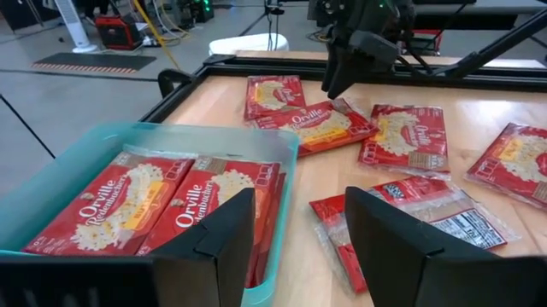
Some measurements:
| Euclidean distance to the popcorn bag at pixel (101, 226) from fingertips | 24.6 cm |
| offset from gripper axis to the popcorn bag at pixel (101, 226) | left by 18.1 cm, down by 10.1 cm |
